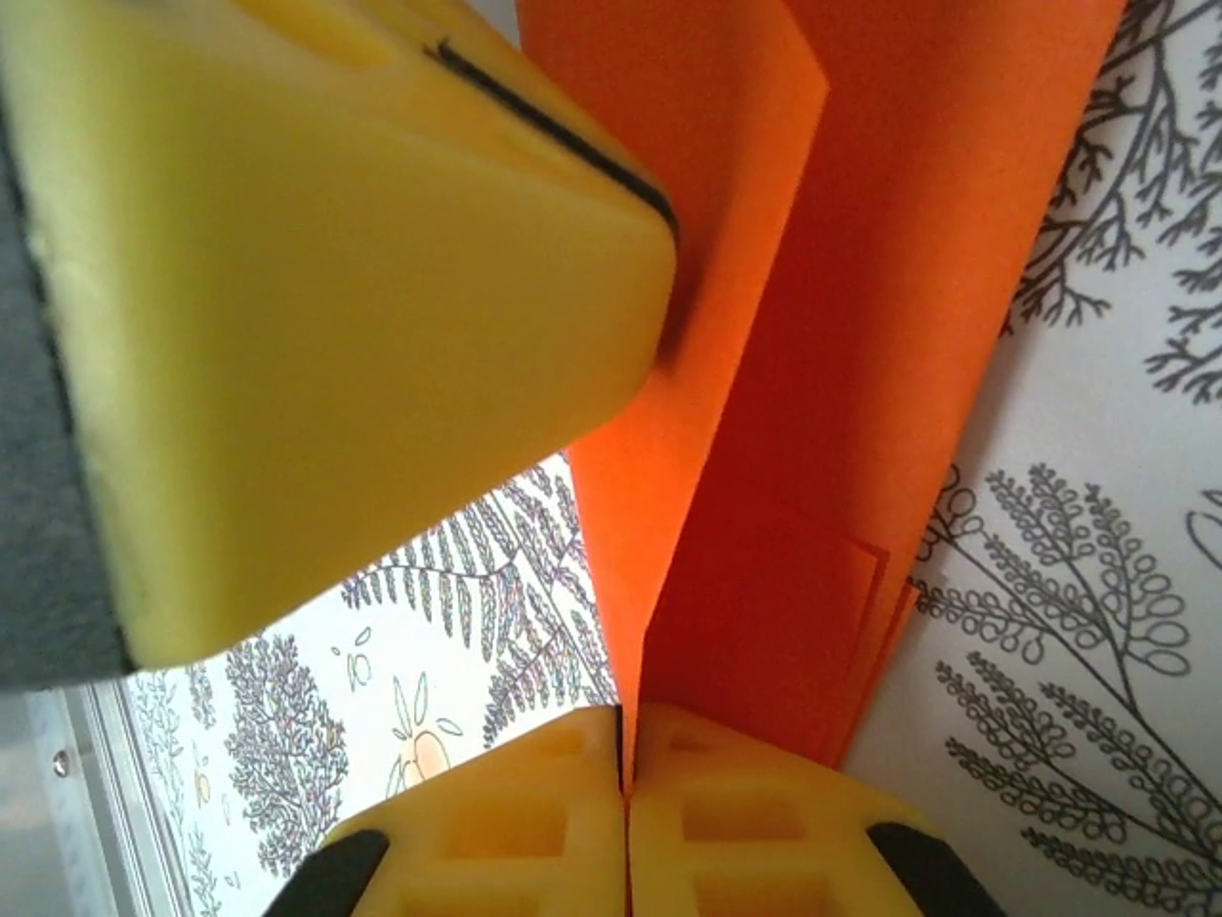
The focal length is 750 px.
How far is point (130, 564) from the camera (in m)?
0.04
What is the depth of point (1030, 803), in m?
0.07
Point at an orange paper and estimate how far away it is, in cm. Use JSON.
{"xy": [812, 453], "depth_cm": 7.4}
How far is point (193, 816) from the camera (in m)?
0.21
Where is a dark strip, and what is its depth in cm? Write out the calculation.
Pixel: (443, 52)
Opposite edges: (440, 45), (677, 220)
Size in pixels = √((677 - 440)² + (220 - 45)²) = 295 px
Actual size ≈ 2.1 cm
Depth = focal length · actual size / size in pixels = 750 · 2.1 / 295 = 5.3 cm
